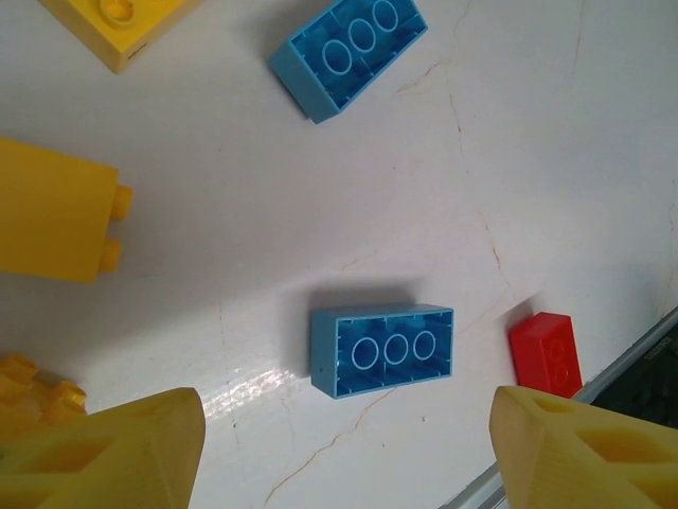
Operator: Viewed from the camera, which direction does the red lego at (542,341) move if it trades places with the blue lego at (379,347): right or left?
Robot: Left.
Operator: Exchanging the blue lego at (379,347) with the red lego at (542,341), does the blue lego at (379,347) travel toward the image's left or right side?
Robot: Right.
